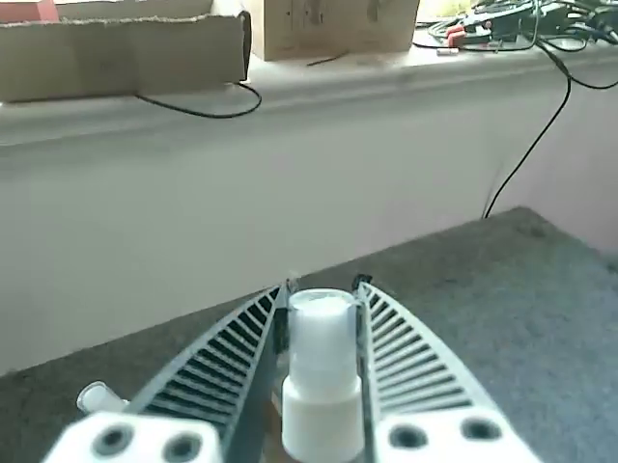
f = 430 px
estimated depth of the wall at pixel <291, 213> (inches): 20
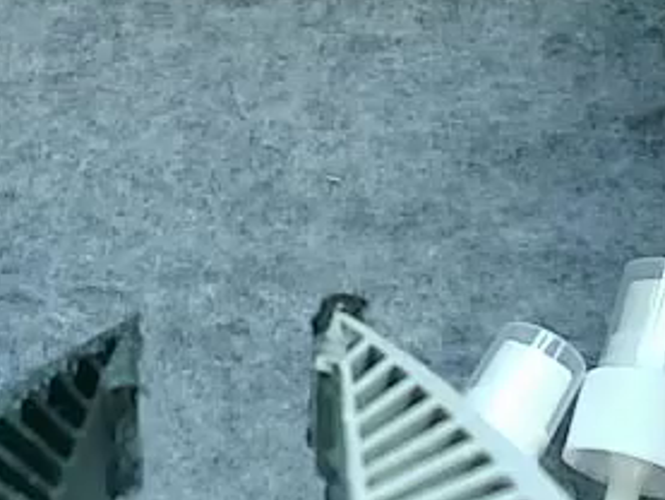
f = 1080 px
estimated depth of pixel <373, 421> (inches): 4
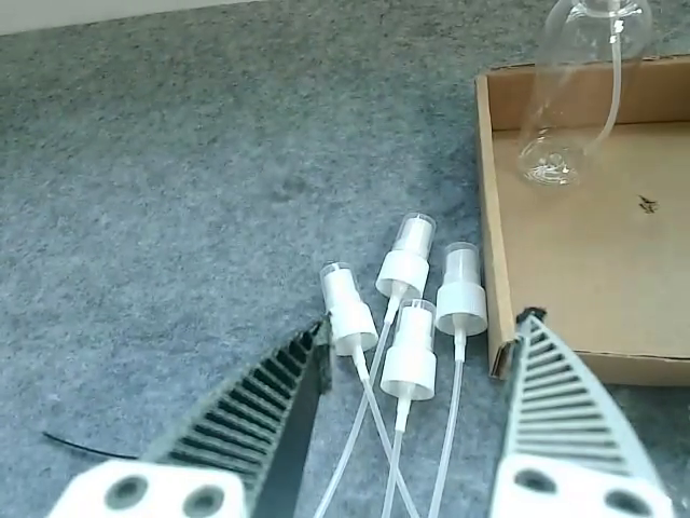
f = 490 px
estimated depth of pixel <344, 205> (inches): 11
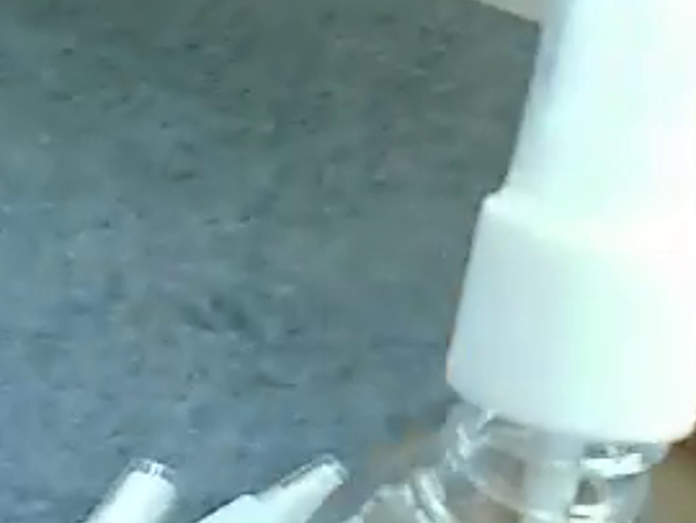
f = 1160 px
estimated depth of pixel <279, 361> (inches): 14
